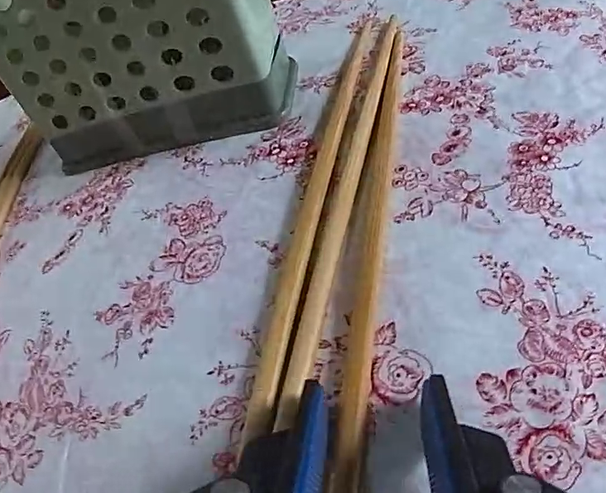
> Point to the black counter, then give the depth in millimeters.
There isn't a black counter in this view.
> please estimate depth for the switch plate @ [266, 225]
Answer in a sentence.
I don't see a switch plate.
